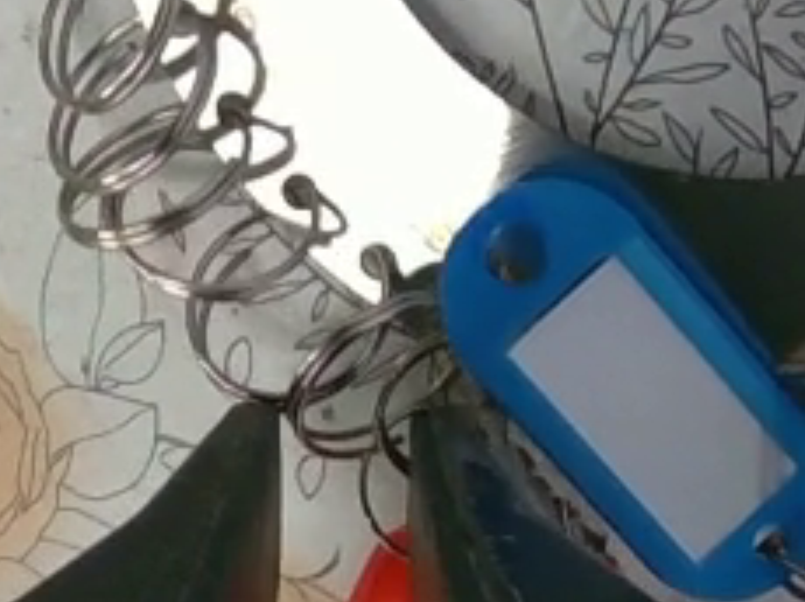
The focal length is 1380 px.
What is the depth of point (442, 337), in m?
0.15
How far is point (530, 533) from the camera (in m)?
0.10
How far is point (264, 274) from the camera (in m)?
0.16
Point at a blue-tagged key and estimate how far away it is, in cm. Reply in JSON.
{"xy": [589, 323], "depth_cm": 13.5}
